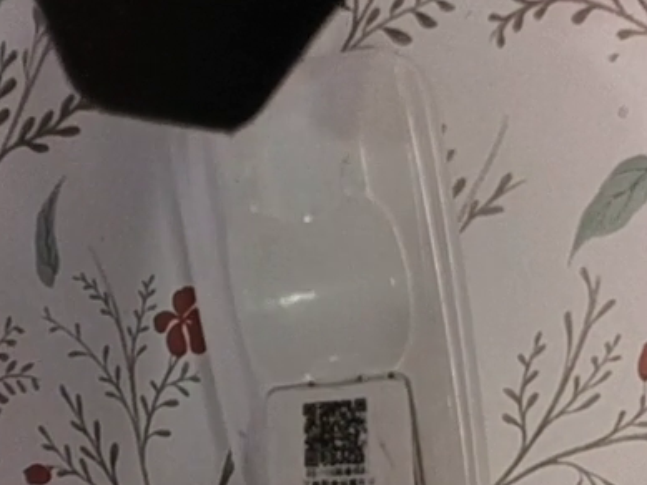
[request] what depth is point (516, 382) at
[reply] Its depth is about 110 millimetres.
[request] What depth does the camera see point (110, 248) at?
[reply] 119 millimetres or so.
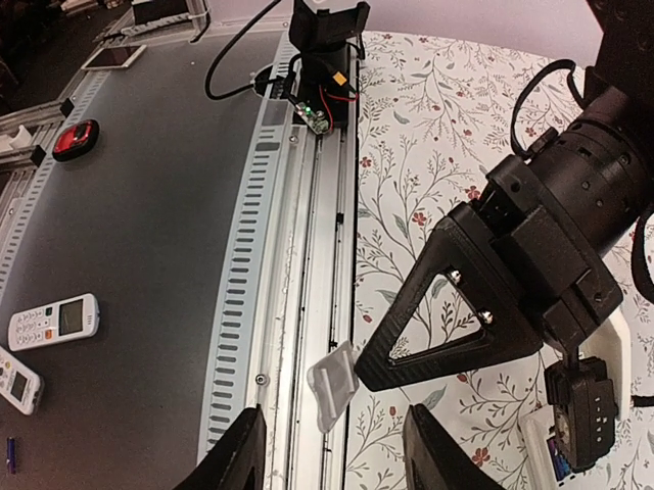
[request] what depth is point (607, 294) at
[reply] Its depth is about 86 millimetres.
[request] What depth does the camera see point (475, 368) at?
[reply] 126 millimetres or so.
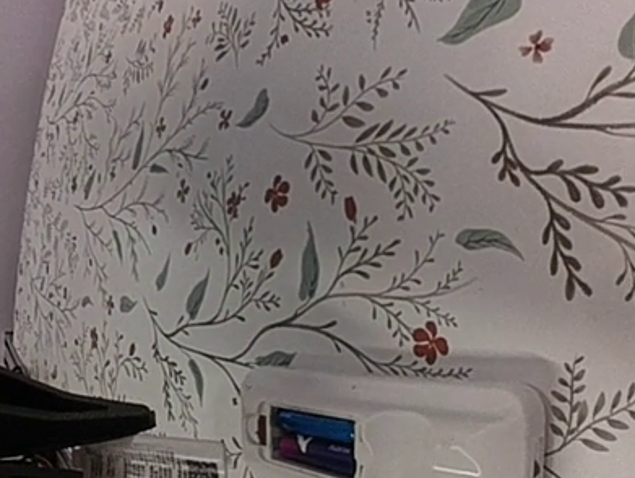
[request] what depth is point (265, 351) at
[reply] Its depth is about 247 millimetres.
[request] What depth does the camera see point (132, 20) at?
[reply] 429 millimetres or so.
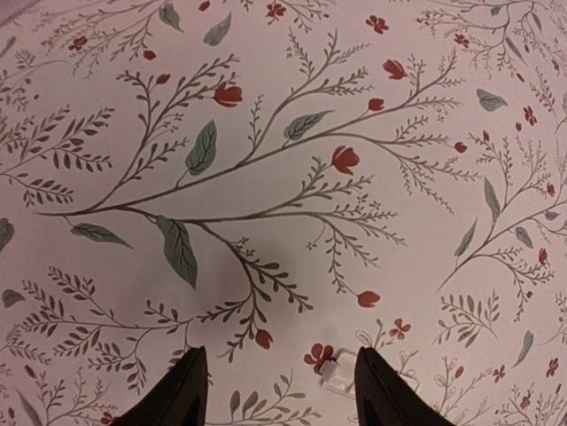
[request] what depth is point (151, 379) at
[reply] Its depth is about 134 millimetres.
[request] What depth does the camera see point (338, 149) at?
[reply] 160 millimetres or so.
